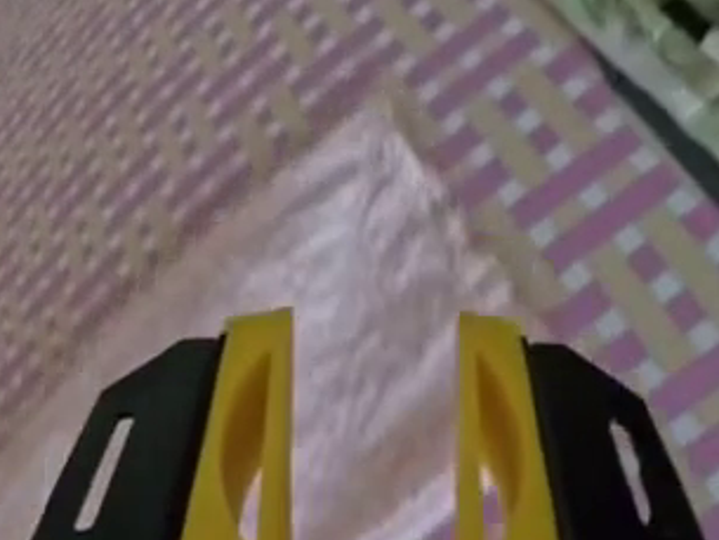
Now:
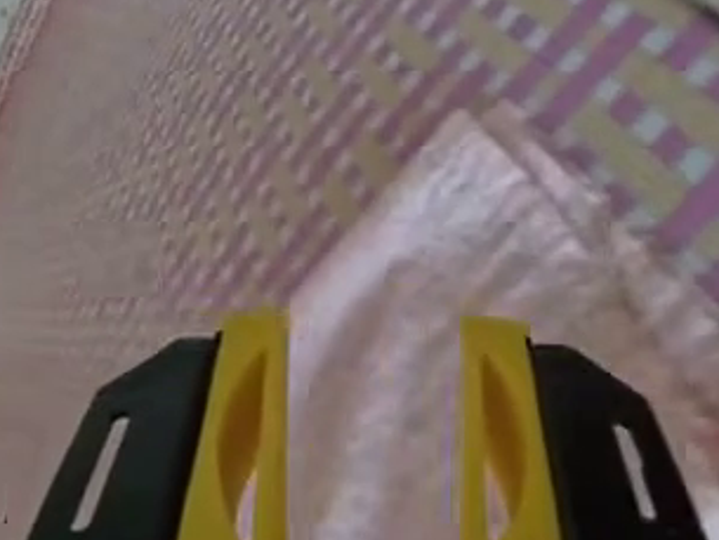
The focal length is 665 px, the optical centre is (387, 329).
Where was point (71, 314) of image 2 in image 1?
out of view
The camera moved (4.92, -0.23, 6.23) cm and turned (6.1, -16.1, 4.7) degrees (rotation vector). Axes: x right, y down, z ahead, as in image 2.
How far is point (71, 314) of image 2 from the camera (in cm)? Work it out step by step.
Match in image 1: out of view, so can't triangulate
Estimated depth ≈ 65.9 cm
